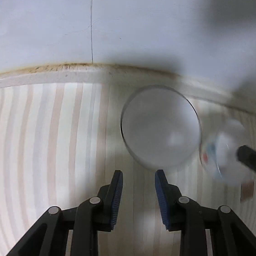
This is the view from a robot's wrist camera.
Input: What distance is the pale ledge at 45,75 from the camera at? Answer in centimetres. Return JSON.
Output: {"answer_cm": 20.8}
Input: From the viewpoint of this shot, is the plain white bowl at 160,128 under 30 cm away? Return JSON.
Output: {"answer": true}
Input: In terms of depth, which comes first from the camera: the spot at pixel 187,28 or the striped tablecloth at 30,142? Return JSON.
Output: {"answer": "spot at pixel 187,28"}
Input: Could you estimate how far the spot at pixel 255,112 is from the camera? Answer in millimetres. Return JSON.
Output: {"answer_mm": 316}
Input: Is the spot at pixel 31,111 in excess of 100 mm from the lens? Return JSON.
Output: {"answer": true}
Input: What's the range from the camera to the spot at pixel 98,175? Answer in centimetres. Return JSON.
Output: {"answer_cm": 20.6}
